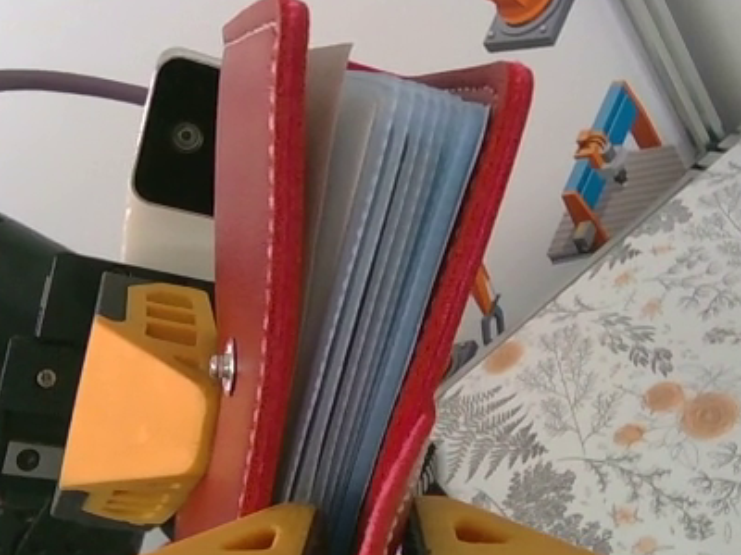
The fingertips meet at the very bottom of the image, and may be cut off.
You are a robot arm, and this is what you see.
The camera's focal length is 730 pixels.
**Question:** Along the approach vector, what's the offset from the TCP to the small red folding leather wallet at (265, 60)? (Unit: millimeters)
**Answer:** 15

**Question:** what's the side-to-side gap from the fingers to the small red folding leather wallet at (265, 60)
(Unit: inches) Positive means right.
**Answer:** -0.4

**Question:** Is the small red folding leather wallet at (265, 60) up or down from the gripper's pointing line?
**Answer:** up

